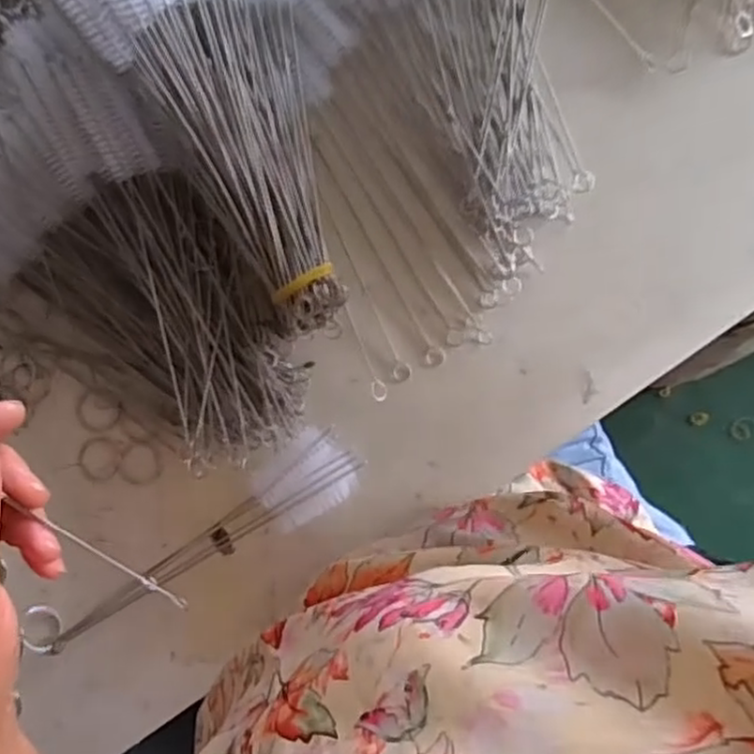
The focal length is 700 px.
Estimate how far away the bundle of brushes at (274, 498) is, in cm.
38.5
